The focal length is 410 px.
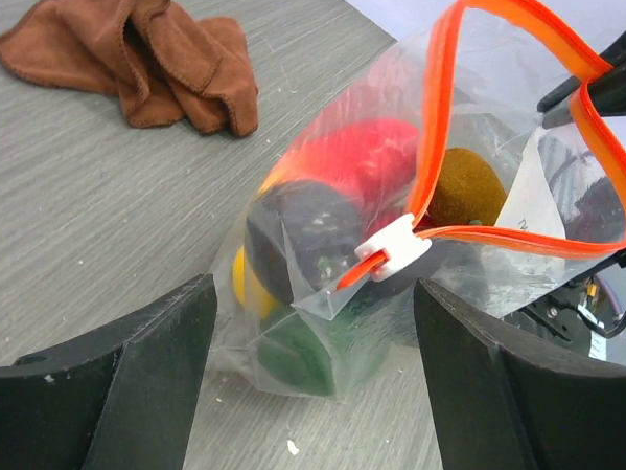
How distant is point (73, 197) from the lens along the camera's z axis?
0.990 ft

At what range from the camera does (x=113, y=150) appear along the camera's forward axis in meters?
0.337

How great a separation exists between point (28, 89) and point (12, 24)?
82 millimetres

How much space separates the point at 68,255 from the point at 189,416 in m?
0.207

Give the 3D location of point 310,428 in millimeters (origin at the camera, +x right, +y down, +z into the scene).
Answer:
(-1, 132, 277)

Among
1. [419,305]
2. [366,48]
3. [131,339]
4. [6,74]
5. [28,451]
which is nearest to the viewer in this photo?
[28,451]

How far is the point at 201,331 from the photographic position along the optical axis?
131mm

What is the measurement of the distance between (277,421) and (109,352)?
0.218m

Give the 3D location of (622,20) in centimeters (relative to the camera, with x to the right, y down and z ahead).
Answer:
(42.1, -29.2, 54.8)

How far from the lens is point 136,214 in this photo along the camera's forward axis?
1.030ft

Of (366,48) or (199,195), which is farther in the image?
(366,48)

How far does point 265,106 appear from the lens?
0.442 meters

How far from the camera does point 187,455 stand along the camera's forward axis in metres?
0.241

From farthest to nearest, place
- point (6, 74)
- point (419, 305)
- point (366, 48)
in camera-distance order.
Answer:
point (366, 48) → point (6, 74) → point (419, 305)

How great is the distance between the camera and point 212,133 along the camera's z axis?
388 millimetres

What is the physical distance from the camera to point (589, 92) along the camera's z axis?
0.642 feet

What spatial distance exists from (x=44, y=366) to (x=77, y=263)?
0.787 feet

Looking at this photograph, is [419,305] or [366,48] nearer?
[419,305]

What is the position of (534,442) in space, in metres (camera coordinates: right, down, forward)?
(0.037, 0.034, 0.066)

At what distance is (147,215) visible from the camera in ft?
1.041

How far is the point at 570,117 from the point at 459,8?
0.099 m

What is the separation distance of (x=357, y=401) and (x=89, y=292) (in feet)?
0.661

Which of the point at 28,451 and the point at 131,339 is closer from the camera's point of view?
the point at 28,451
